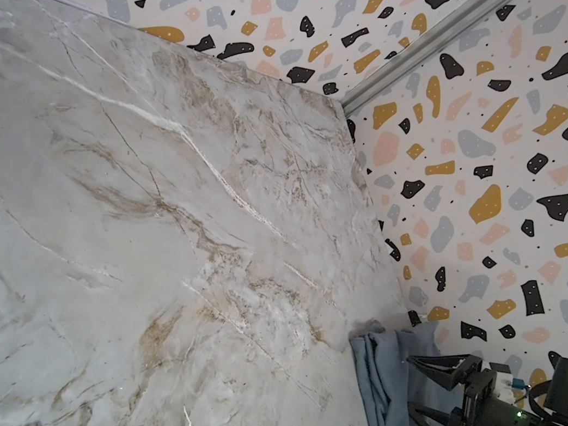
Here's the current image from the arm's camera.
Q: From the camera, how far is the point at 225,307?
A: Approximately 0.377 m
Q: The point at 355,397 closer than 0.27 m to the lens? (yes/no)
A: No
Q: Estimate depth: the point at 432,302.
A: Approximately 0.721 m
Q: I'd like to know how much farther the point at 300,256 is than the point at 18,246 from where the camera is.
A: Approximately 0.249 m
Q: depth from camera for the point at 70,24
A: Approximately 0.367 m
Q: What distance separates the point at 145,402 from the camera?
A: Approximately 0.278 m
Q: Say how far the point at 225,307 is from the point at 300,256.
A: Approximately 0.156 m
